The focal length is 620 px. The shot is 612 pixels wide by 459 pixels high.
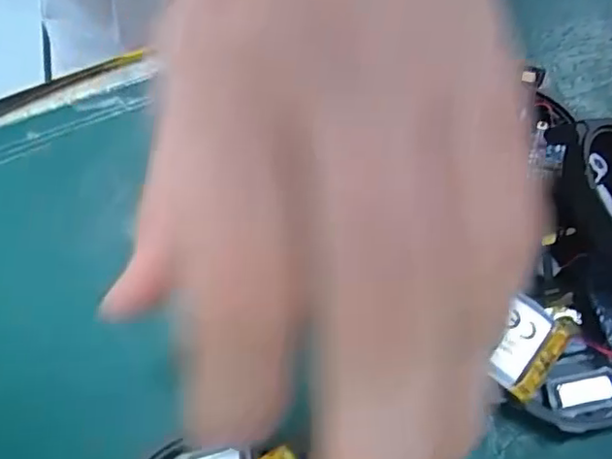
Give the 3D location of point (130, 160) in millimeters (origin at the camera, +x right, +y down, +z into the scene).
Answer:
(-53, -21, 198)

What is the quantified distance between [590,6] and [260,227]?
17.1 cm

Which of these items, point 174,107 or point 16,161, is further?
point 16,161

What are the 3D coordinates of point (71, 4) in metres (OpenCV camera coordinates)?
(-0.136, -0.133, 0.382)

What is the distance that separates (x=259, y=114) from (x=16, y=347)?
0.13 m

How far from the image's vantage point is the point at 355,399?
8.6 centimetres

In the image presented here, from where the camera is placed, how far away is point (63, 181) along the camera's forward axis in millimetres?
199

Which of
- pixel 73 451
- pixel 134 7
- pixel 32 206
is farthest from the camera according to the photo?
pixel 134 7

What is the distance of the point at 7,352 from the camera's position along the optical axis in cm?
19.0

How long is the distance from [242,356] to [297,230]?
0.067ft

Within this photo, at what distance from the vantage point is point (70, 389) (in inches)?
7.31

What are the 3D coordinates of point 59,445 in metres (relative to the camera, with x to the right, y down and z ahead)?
(-0.065, 0.058, 0.180)

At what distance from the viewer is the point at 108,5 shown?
1.206 ft

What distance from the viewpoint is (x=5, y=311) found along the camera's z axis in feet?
0.63

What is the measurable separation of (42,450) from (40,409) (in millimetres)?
11

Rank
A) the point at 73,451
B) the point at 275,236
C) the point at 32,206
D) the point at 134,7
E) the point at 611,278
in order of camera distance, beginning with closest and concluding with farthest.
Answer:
the point at 275,236 → the point at 611,278 → the point at 73,451 → the point at 32,206 → the point at 134,7

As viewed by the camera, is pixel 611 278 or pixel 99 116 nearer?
pixel 611 278

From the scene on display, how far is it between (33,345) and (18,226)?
0.04m

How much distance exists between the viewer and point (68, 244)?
0.20 metres

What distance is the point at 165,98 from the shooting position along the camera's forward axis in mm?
139

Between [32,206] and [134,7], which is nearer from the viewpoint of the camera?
[32,206]

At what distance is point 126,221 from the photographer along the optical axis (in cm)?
19.5
